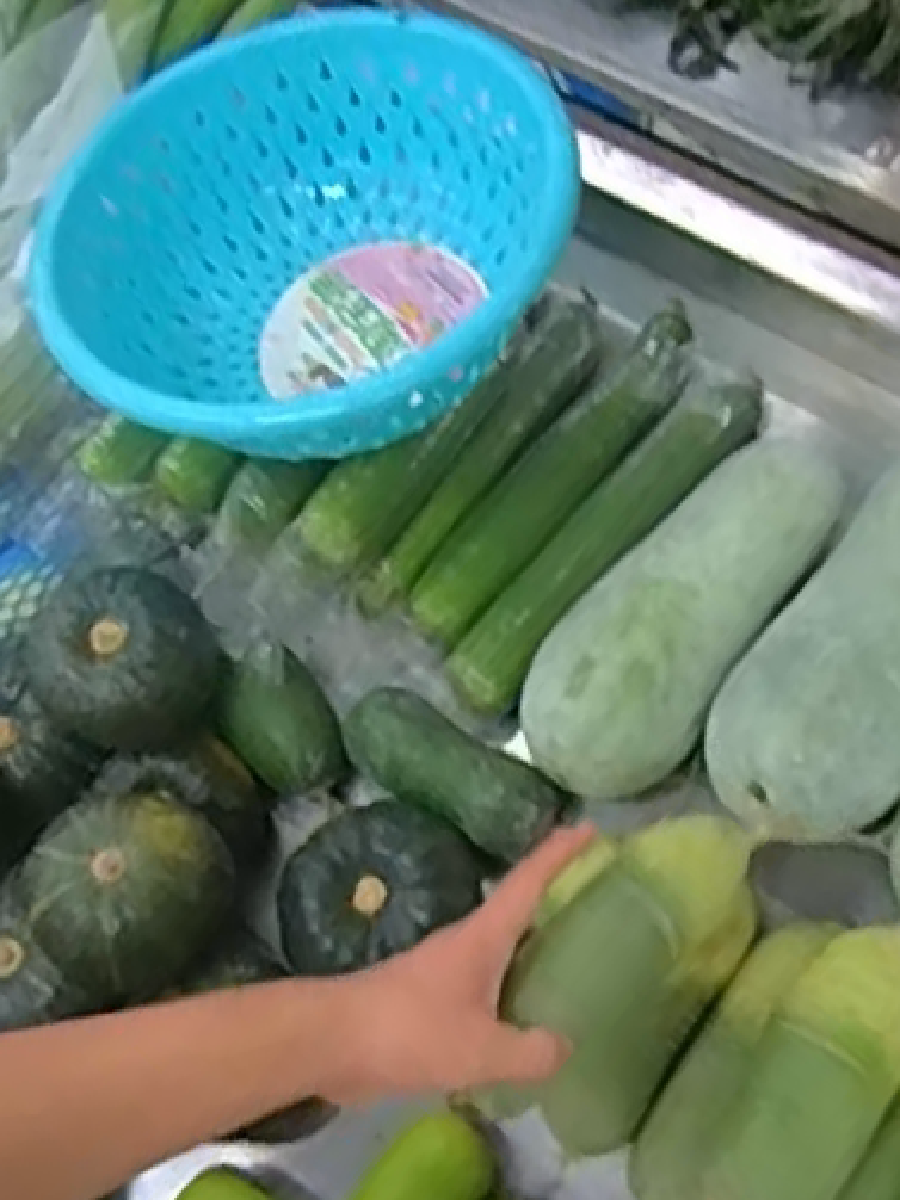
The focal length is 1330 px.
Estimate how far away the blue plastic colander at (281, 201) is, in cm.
81.3
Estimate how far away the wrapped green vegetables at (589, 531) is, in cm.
83.5
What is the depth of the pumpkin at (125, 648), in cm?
76.5
